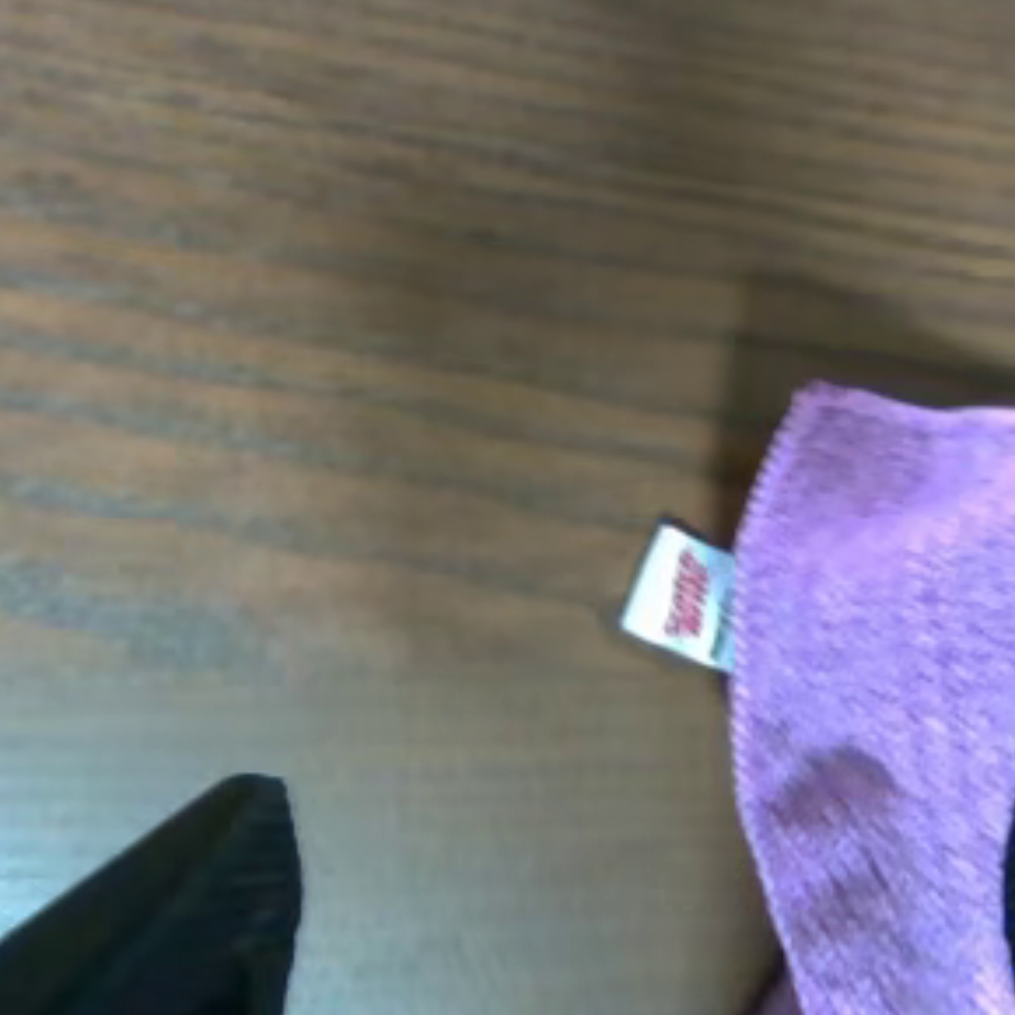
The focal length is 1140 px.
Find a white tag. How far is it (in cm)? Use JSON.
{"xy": [680, 593], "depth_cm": 20.7}
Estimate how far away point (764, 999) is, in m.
0.21
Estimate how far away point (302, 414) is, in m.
0.19
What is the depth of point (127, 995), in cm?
6.7
